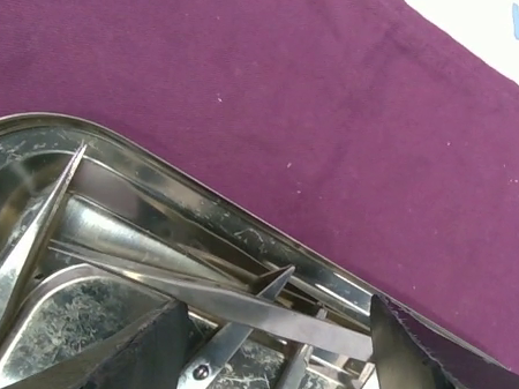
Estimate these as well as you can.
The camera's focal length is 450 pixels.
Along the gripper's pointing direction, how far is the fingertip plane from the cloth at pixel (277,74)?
6.7cm
